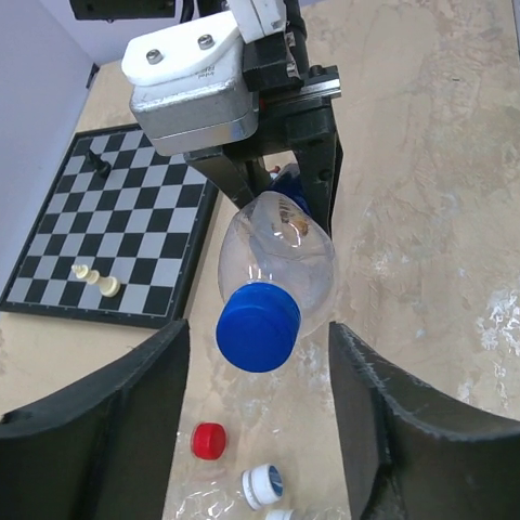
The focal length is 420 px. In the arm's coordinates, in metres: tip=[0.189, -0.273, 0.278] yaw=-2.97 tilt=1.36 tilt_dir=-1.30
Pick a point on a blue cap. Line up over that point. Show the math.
Blue cap: pixel (258, 325)
Spot straight below the gripper: (264, 337)
Offset right in the image ≈ -0.001 m
Offset up in the image ≈ 0.003 m
Image right, in the arm's axes = (cos(yaw), sin(yaw)) = (cos(-2.97), sin(-2.97)) = (-0.985, -0.171)
Image up, in the arm's axes = (-sin(yaw), cos(yaw)) = (0.171, -0.985)
Move = offset right * image right + offset up * image up = -0.001 * (-0.985, -0.171) + 0.003 * (0.171, -0.985) = (0.001, -0.003) m
Target = tip + move = (0.189, -0.273) + (0.001, -0.003) = (0.190, -0.276) m
Length of the move = sqrt(0.001^2 + (-0.003)^2) = 0.003 m
Lined up already (within 0.02 m)? 0.003 < 0.02, so yes
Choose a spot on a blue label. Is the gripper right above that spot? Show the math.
Blue label: pixel (275, 477)
Spot straight below the gripper: (264, 337)
Offset right in the image ≈ -0.095 m, after correcting for the viewing angle (in raw pixels, the point is right of the landing spot)
Offset up in the image ≈ -0.038 m
Image right, in the arm's axes = (cos(yaw), sin(yaw)) = (cos(-2.97), sin(-2.97)) = (-0.985, -0.171)
Image up, in the arm's axes = (-sin(yaw), cos(yaw)) = (0.171, -0.985)
Move = offset right * image right + offset up * image up = -0.095 * (-0.985, -0.171) + (-0.038) * (0.171, -0.985) = (0.087, 0.054) m
Target = tip + move = (0.189, -0.273) + (0.087, 0.054) = (0.276, -0.219) m
Length of the move = sqrt(0.087^2 + 0.054^2) = 0.102 m
Lined up (within 0.02 m)? 0.102 >= 0.02, so no
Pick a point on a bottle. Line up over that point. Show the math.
Bottle: pixel (277, 260)
Spot straight below the gripper: (264, 337)
Offset right in the image ≈ -0.003 m
Offset up in the image ≈ 0.042 m
Image right, in the arm's axes = (cos(yaw), sin(yaw)) = (cos(-2.97), sin(-2.97)) = (-0.985, -0.171)
Image up, in the arm's axes = (-sin(yaw), cos(yaw)) = (0.171, -0.985)
Move = offset right * image right + offset up * image up = -0.003 * (-0.985, -0.171) + 0.042 * (0.171, -0.985) = (0.010, -0.041) m
Target = tip + move = (0.189, -0.273) + (0.010, -0.041) = (0.199, -0.314) m
Length of the move = sqrt(0.010^2 + (-0.041)^2) = 0.042 m
Lined up already (within 0.02 m)? 0.042 >= 0.02, so no
